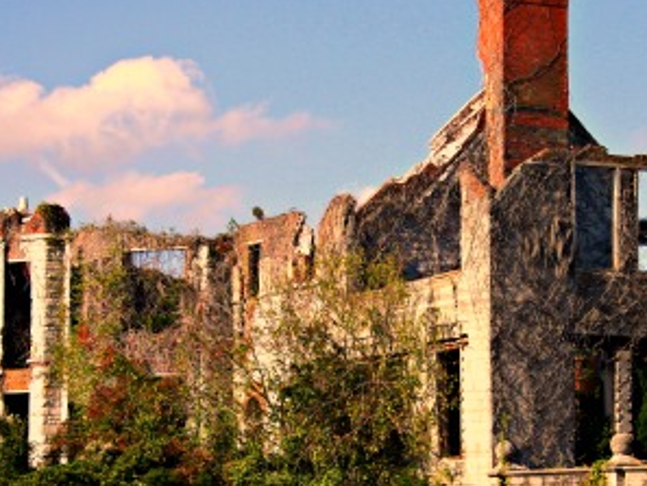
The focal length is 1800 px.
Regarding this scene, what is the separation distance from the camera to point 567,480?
1320 inches

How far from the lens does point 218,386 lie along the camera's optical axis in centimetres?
4288

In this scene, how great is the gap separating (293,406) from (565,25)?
36.1 feet

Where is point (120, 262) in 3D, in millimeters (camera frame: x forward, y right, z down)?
(50439, -5633, 548)

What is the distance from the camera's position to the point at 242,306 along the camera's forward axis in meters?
47.4

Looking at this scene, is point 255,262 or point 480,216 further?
point 255,262

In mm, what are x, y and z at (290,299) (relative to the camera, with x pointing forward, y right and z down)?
(42256, -764, 1328)

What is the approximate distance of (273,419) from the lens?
4093 centimetres

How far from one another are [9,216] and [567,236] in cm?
2178

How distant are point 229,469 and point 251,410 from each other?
3095mm

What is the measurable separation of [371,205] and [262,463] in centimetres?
684

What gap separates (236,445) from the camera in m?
41.8

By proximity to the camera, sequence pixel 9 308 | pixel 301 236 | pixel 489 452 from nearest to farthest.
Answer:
pixel 489 452, pixel 301 236, pixel 9 308

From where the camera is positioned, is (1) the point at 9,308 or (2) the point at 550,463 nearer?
(2) the point at 550,463

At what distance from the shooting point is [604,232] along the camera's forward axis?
39665 millimetres

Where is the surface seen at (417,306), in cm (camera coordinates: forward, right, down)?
(4031, 210, 142)

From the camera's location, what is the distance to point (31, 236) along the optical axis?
5293cm

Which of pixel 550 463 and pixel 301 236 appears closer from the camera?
pixel 550 463

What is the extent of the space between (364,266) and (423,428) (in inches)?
170

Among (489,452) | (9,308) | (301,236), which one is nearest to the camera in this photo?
(489,452)

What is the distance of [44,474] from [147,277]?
440 inches

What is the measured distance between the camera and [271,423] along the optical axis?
4112 cm

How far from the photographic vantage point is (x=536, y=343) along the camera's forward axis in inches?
1500
